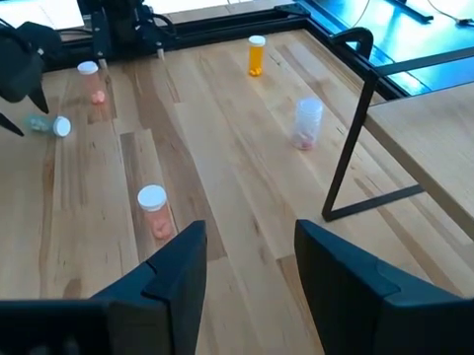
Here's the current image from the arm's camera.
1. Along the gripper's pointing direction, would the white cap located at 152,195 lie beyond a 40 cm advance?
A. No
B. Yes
A
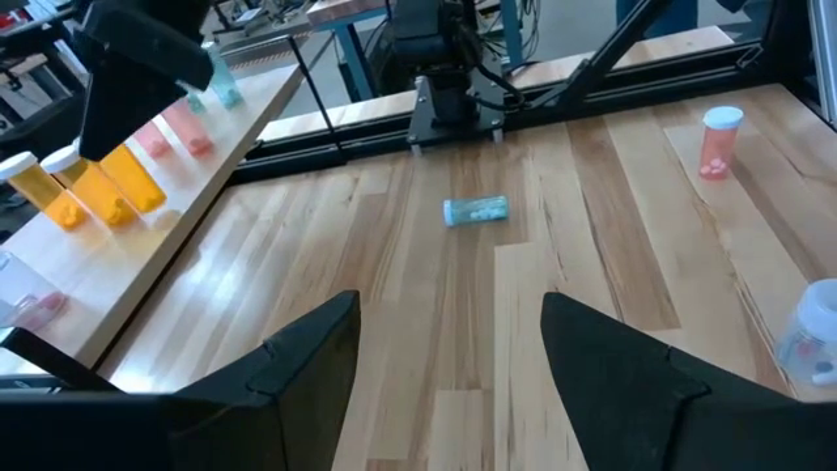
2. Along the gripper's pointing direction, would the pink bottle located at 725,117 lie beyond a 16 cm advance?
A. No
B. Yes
B
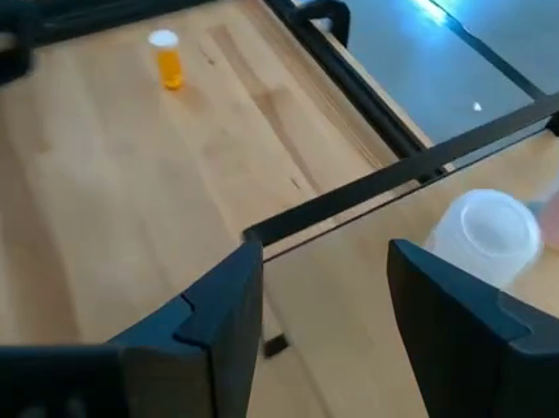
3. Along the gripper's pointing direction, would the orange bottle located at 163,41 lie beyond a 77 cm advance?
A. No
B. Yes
A
